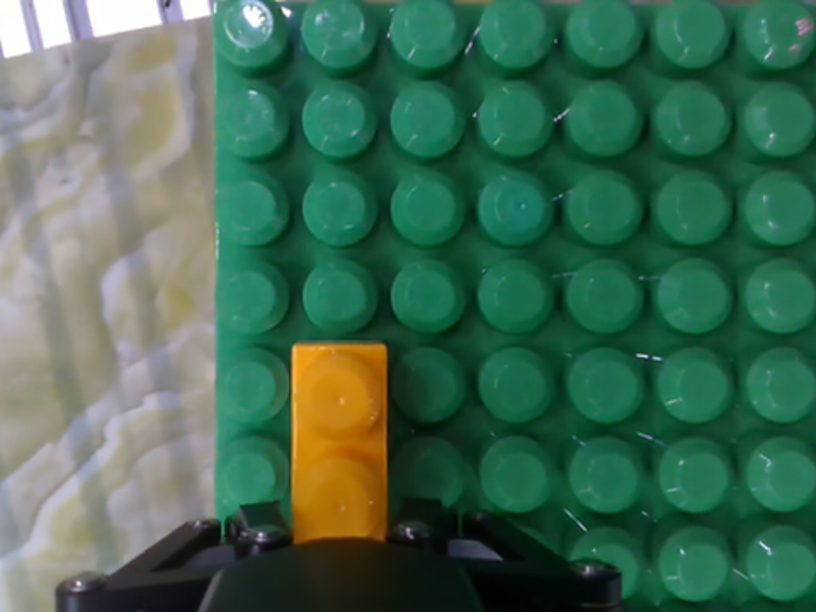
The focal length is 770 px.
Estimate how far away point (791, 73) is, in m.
0.227
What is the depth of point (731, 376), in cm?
22.3
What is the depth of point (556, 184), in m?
0.226
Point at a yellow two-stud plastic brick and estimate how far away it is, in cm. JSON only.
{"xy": [339, 371], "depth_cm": 17.2}
